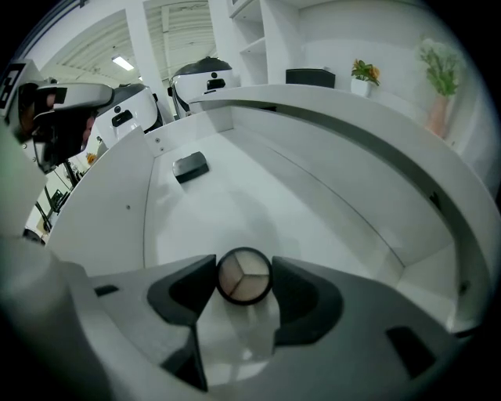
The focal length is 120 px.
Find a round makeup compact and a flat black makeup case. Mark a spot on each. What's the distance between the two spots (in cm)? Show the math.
Round makeup compact: at (244, 276), depth ≈ 9.1 cm
Flat black makeup case: at (190, 166), depth ≈ 20.8 cm
Difference in the image plane ≈ 16.5 cm
Depth difference = 20.8 - 9.1 = 11.7 cm
Distance = √(difference in the image plane² + depth difference²) = √(16.5² + 11.7²) = 20.2 cm
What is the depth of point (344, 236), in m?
0.115
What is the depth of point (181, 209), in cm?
16.9
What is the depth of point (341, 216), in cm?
13.2
